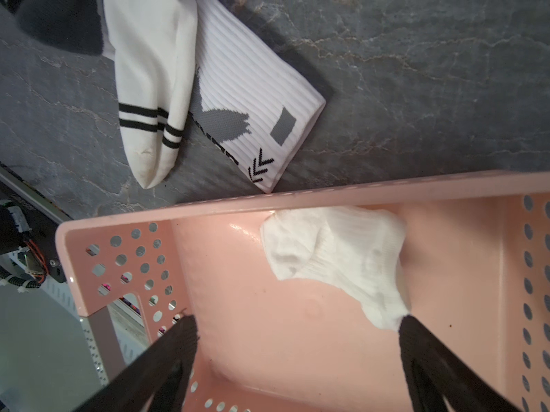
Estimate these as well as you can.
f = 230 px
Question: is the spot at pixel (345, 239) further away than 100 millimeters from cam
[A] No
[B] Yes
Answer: [B] Yes

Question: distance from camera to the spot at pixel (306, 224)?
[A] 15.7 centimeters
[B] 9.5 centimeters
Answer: [A] 15.7 centimeters

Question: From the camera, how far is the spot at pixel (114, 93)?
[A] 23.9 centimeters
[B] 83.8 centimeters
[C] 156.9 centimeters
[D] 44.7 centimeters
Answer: [A] 23.9 centimeters

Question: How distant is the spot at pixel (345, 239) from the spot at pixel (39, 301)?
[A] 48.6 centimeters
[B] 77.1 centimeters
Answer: [A] 48.6 centimeters

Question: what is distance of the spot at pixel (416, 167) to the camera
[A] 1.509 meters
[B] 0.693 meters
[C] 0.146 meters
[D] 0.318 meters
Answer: [C] 0.146 meters

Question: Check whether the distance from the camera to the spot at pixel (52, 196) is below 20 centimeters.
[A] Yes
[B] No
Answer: [B] No

